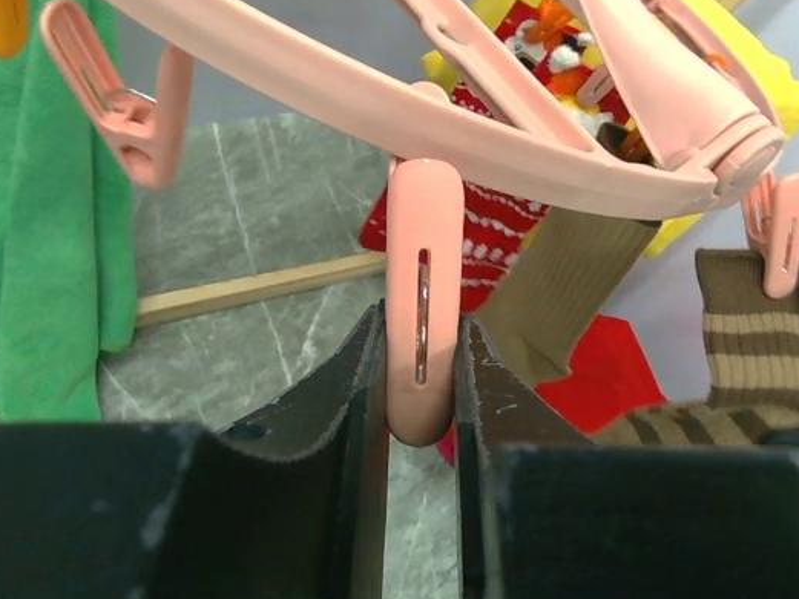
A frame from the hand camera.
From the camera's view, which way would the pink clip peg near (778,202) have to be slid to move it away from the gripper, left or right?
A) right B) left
A) right
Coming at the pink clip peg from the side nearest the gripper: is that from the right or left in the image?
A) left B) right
A) left
